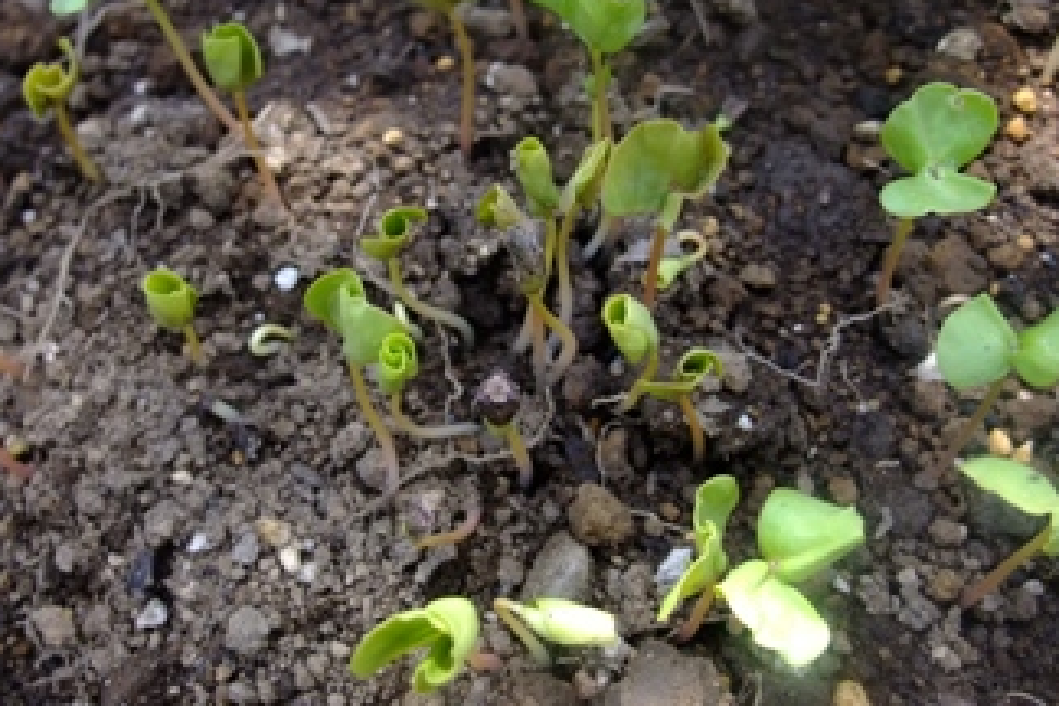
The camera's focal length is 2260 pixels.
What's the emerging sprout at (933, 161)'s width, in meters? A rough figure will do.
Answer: 0.02
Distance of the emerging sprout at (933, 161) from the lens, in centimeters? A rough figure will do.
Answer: 33
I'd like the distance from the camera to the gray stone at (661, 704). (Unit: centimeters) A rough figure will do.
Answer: 33
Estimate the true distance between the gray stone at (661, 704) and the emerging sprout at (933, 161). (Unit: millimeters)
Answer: 89
